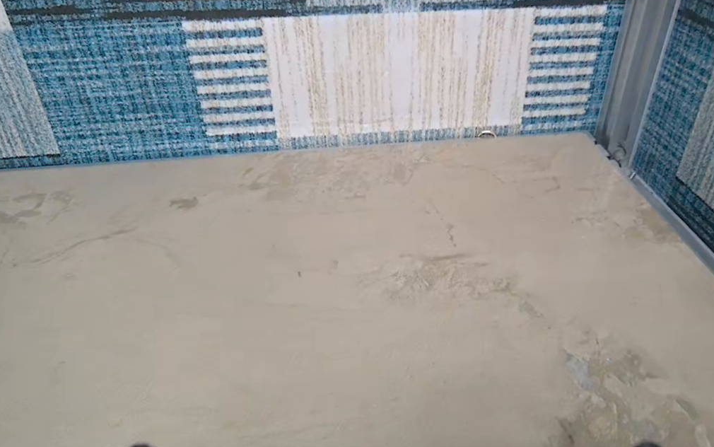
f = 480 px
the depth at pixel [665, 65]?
about 16.7in
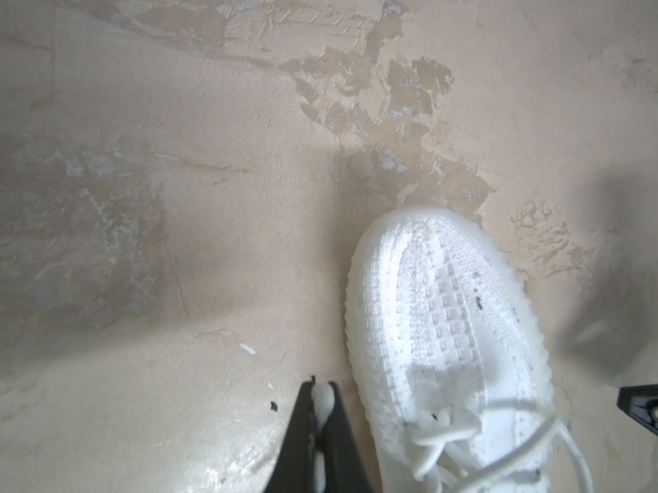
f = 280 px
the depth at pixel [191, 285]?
about 5.5in
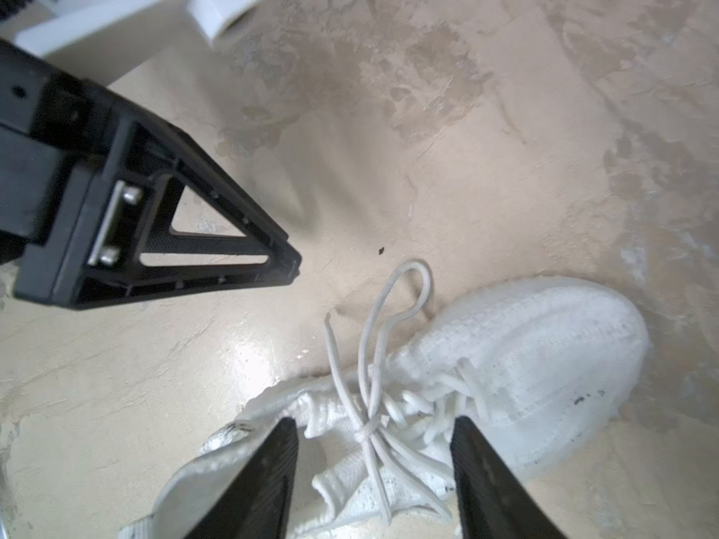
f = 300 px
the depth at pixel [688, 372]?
about 6.3in
